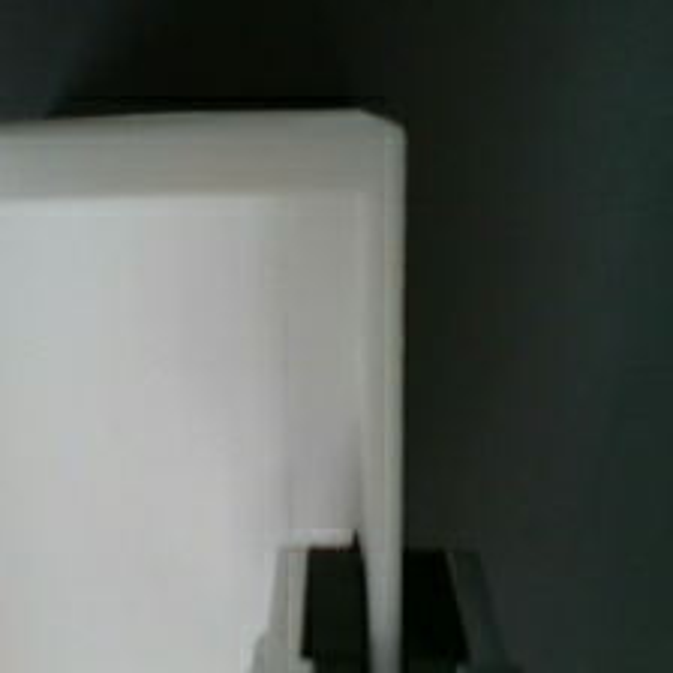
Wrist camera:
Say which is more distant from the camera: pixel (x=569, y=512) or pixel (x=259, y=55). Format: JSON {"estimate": "pixel (x=569, y=512)"}
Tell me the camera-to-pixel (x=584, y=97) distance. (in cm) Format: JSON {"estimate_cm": 17.4}
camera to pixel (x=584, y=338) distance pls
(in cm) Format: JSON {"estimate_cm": 18.8}
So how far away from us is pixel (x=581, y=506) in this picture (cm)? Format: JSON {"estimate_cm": 19.8}
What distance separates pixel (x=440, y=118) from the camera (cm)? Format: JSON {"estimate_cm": 17.4}
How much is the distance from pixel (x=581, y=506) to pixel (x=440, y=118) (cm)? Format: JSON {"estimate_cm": 10.8}
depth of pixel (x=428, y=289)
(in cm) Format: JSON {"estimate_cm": 18.2}
